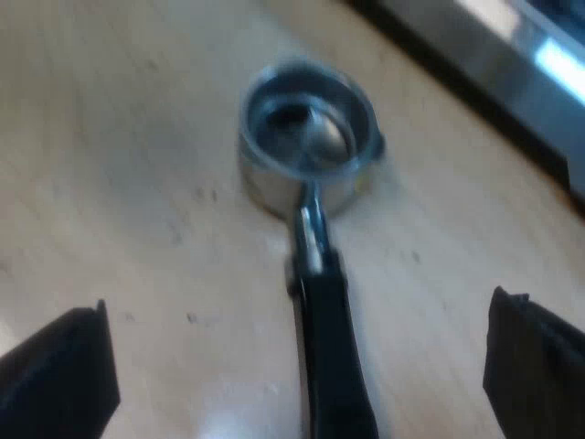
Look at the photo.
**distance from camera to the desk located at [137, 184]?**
Maybe 26.2 centimeters.

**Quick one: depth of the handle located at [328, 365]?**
About 21.0 centimeters.

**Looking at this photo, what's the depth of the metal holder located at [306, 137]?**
Depth: 26.6 centimeters.

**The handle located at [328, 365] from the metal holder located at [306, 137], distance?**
I get 11.0 centimeters.

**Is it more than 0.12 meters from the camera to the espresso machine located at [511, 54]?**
yep

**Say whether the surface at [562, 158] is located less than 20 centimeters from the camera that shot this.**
nope

